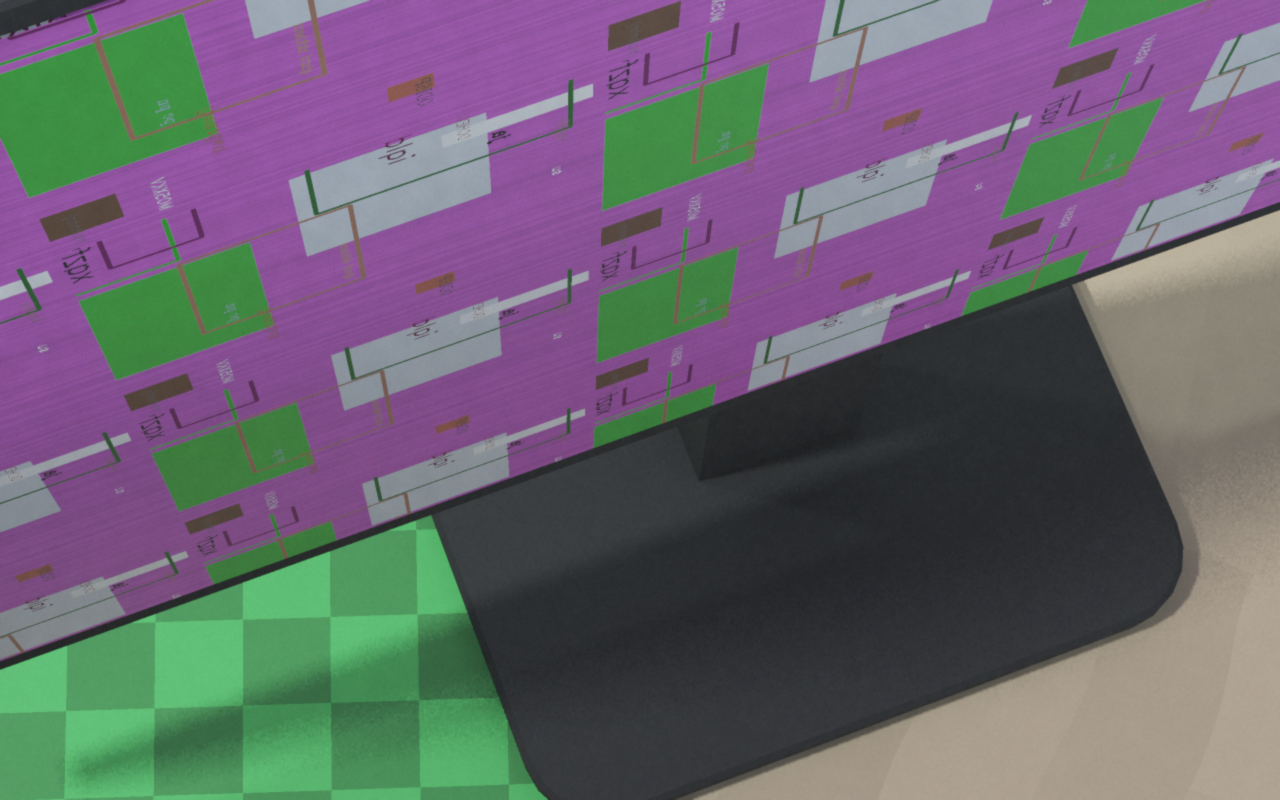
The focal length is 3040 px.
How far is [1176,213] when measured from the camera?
83.2cm

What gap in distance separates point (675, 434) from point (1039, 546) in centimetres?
12.0

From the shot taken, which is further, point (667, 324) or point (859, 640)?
point (859, 640)

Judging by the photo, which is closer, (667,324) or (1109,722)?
(667,324)

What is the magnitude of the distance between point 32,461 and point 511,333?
0.116 meters

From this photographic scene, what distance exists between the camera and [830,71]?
62.8cm

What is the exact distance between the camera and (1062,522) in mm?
959

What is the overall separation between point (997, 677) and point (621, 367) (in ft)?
0.763

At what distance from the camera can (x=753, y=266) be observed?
28.90 inches

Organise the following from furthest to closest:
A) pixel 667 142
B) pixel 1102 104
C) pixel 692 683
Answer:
pixel 692 683
pixel 1102 104
pixel 667 142

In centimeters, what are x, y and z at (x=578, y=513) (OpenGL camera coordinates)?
(-1.9, -3.6, -95.6)

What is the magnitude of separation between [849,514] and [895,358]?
0.177ft

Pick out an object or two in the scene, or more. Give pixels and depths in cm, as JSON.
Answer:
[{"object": "monitor", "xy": [593, 285], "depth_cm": 70.2}]

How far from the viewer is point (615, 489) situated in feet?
3.146

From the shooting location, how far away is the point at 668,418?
2.743 ft

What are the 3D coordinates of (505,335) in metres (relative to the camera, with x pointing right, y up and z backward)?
(-0.032, 0.015, -0.713)

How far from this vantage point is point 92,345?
61.8 centimetres

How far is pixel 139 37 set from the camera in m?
0.494
